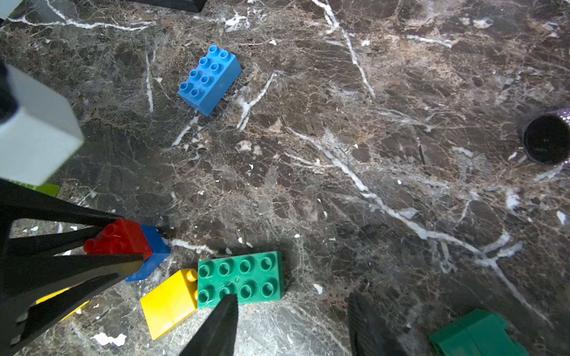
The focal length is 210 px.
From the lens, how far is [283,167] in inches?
7.90

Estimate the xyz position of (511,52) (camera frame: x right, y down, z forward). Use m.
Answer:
(0.209, -0.108, 0.194)

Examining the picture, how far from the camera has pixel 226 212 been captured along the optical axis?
0.649 ft

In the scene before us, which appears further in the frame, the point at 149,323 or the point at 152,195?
the point at 152,195

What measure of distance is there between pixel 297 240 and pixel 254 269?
4.1 centimetres

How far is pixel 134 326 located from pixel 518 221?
1.040ft

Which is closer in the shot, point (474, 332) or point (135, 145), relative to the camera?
point (474, 332)

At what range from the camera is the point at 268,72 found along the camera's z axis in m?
0.236

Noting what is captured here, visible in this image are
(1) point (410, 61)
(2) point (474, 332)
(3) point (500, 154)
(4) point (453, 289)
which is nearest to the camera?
(2) point (474, 332)

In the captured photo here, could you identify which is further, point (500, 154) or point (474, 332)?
point (500, 154)

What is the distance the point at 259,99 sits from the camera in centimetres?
22.8

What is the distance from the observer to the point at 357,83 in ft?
0.699

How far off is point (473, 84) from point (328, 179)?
155mm

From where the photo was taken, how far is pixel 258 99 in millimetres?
228

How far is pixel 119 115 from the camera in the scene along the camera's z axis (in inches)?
10.08

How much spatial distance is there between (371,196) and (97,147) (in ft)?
0.977

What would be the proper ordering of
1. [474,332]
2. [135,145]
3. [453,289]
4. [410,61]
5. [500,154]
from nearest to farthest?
1. [474,332]
2. [453,289]
3. [500,154]
4. [410,61]
5. [135,145]

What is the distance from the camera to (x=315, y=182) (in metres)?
0.191

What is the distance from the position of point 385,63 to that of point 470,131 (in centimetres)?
9.7

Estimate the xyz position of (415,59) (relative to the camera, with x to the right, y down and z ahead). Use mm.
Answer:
(129, -108, 209)

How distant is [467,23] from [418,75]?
0.247 feet

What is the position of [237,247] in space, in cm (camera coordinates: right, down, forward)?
(-4.1, 5.7, 18.7)

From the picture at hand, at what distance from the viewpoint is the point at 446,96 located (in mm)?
193
